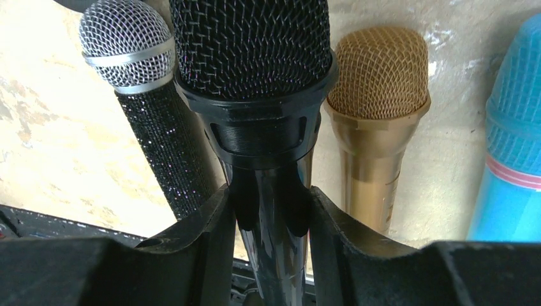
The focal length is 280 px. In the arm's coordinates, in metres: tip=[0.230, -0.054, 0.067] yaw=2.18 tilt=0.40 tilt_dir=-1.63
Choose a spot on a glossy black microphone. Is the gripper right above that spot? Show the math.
Glossy black microphone: pixel (255, 45)
Where the gripper would land: (302, 145)
Offset right in the picture ≈ 0.006 m, ignoring height (the point only appears left of the landing spot because of the viewpoint)
Offset up in the picture ≈ 0.087 m
Picture right, in the arm's axes = (cos(yaw), sin(yaw)) = (cos(2.18), sin(2.18)) = (-0.572, 0.820)
Picture up, in the arm's axes = (-sin(yaw), cos(yaw)) = (-0.820, -0.572)
Move = offset right × picture right + offset up × picture up = 0.006 × (-0.572, 0.820) + 0.087 × (-0.820, -0.572) = (-0.075, -0.045) m
New position = tip + move = (0.230, -0.054) + (-0.075, -0.045) = (0.155, -0.099) m
Length of the move = √((-0.075)² + (-0.045)²) = 0.087 m
Lined up (within 0.02 m)? 0.087 ≥ 0.02, so no
